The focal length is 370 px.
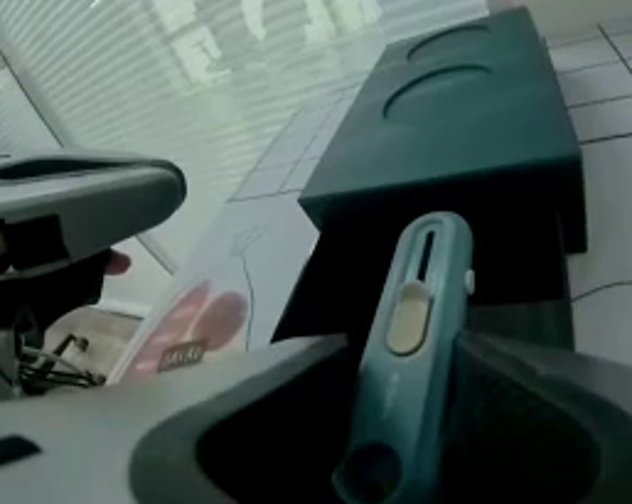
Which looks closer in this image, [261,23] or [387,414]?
[387,414]

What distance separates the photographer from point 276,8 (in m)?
0.458

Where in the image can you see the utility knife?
(416, 271)

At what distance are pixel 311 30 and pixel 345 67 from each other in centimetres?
7.3

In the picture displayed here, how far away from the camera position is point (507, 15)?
0.250 m

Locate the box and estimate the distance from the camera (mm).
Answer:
[453,114], 189 mm

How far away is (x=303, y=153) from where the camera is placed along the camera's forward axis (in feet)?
1.323

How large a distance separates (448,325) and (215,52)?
0.600 metres

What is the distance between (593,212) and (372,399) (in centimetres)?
16.7

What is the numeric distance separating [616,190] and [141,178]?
253 mm

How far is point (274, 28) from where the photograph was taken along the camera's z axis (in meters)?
0.484

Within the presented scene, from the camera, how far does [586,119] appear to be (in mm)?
217

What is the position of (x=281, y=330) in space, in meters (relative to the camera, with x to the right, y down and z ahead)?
(-0.016, 0.036, 0.178)

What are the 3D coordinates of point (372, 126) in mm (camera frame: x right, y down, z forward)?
(35, -79, 225)

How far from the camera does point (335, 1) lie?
420 mm

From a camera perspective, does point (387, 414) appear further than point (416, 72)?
No

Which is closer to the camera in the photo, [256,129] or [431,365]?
[431,365]

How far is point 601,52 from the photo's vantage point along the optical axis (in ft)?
0.826

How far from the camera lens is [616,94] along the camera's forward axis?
21.3 cm
